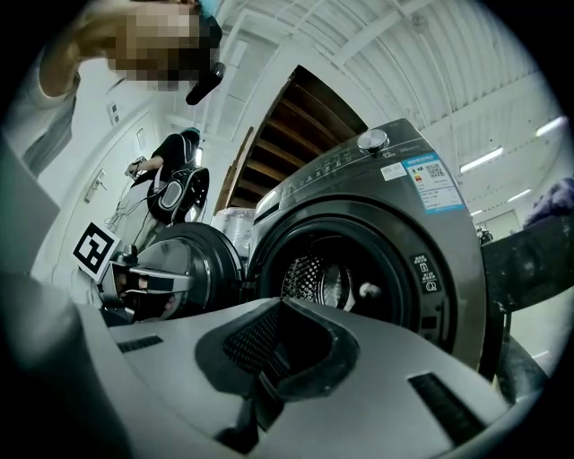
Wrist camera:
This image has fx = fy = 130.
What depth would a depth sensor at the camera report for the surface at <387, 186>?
I'd say 18.5 cm.

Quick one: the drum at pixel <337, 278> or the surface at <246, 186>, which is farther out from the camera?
The surface at <246, 186> is farther.

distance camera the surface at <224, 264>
Looks like 41.9 cm.

